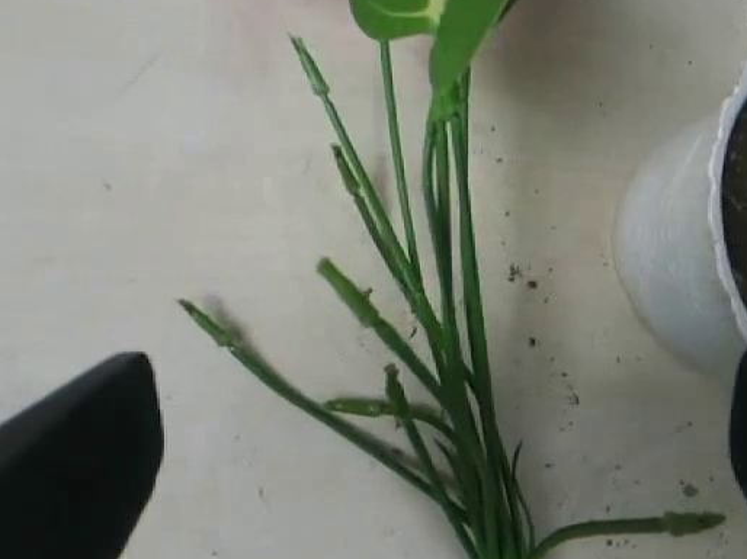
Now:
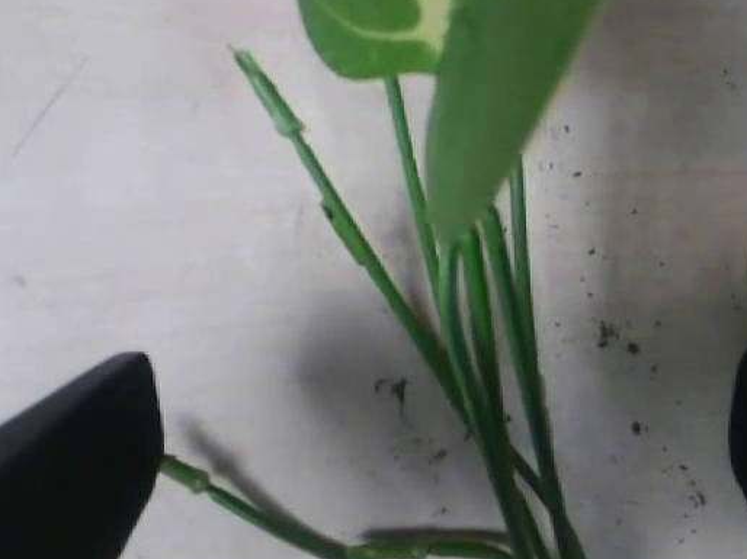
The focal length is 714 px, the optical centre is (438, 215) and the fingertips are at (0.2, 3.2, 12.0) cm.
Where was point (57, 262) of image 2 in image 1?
[135, 176]
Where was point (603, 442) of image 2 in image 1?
[509, 348]
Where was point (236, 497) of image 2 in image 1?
[248, 354]
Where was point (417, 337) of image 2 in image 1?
[387, 252]
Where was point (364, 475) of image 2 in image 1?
[335, 354]
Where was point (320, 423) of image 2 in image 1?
[308, 311]
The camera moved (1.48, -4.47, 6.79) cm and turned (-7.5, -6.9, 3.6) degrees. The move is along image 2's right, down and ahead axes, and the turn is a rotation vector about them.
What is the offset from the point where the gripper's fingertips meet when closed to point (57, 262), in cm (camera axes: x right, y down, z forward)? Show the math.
Same point in image 1: (135, 176)
Lens distortion: small
Without the rotation = (135, 176) rotated by (7.5, 6.9, -3.6) degrees = (224, 101)
Parallax in x = 224 - 57 = 167 px
Pixels from centre = 224 - 438 = -214 px
Depth = (focal length × move right - pixels from centre × move ahead) / parallax = (714 × 1.48 - (-214) × 6.79) / 167 = (1056.72 - (-1453.06)) / 167 = 2509.78 / 167 = 15.0 cm
Right of the camera = (x - centre x) × depth / focal length = (57 - 438) × 15.0 / 714 = -8.0 cm
Down from the camera = (y - centre y) × depth / focal length = (262 - 215) × 15.0 / 714 = 1.0 cm
From the fingertips = (right, down, depth) - fingertips = (-8.0, 1.0, 15.0) - (0.2, 3.2, 12.0) = (-8.2, -2.2, 3.0) cm
Is that point where the fingertips would close? no
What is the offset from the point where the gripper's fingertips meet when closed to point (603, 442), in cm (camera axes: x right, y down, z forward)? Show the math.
Same point in image 1: (509, 348)
Lens distortion: small
Without the rotation = (509, 348) rotated by (7.5, 6.9, -3.6) degrees = (601, 247)
Parallax in y = 247 - 442 = -195 px
Pixels from centre = 247 - 215 = 32 px
Depth = (focal length × move down - pixels from centre × move ahead) / parallax = (714 × (-4.47) - 32 × 6.79) / (-195) = (-3191.58 - 217.28) / (-195) = -3408.86 / (-195) = 17.5 cm
Right of the camera = (x - centre x) × depth / focal length = (603 - 438) × 17.5 / 714 = 4.0 cm
Down from the camera = (y - centre y) × depth / focal length = (442 - 215) × 17.5 / 714 = 5.6 cm
From the fingertips = (right, down, depth) - fingertips = (4.0, 5.6, 17.5) - (0.2, 3.2, 12.0) = (3.8, 2.4, 5.5) cm
Is that point where the fingertips would close? no
